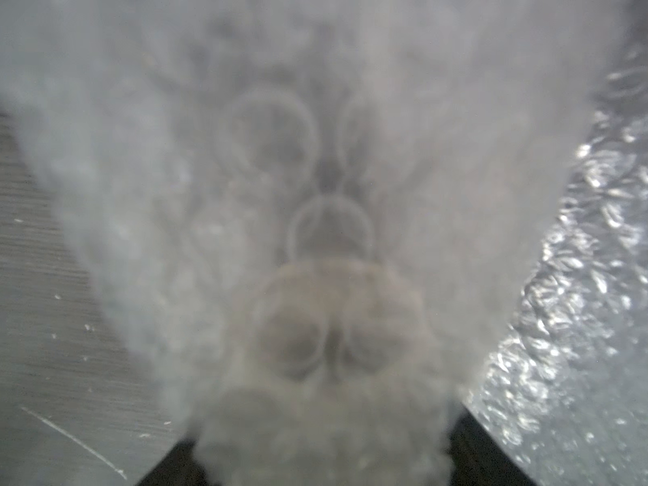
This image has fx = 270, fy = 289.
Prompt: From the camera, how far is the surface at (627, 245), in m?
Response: 0.081 metres

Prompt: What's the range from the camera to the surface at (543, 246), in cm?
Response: 9.2 centimetres

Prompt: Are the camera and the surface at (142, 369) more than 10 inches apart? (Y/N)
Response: N

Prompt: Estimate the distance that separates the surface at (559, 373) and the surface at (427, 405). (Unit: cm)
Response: 6.8 centimetres

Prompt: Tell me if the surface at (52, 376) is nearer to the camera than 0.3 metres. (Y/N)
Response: Y

